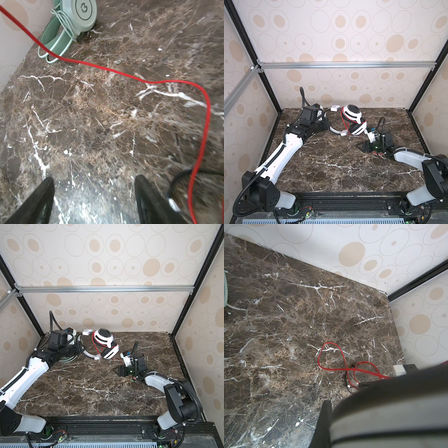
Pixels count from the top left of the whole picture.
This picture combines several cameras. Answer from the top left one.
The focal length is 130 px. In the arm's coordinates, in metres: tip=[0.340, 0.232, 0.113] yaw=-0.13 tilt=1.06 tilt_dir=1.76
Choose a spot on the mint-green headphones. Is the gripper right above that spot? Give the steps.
Mint-green headphones: pixel (82, 11)
Where the gripper would land: (130, 182)
Error right in the image ≈ -0.053 m
Error up in the image ≈ 0.368 m
Image right, in the arm's axes = (cos(yaw), sin(yaw)) = (cos(-0.13), sin(-0.13)) = (0.992, -0.130)
Image up, in the arm's axes = (-sin(yaw), cos(yaw)) = (0.130, 0.992)
Move = error right * image right + error up * image up = -0.053 * (0.992, -0.130) + 0.368 * (0.130, 0.992) = (-0.005, 0.372) m
Target = tip + move = (0.340, 0.232) + (-0.005, 0.372) = (0.335, 0.604) m
Distance to move = sqrt((-0.005)^2 + 0.372^2) = 0.372 m
Lined up (within 0.02 m)? 0.372 >= 0.02, so no
